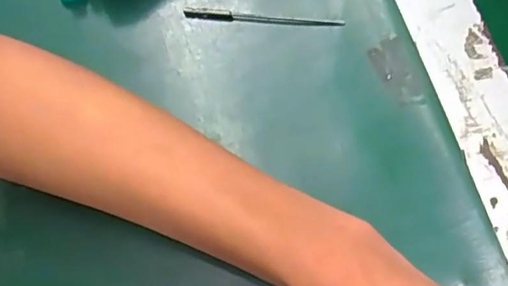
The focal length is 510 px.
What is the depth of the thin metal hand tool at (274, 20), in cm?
31.2
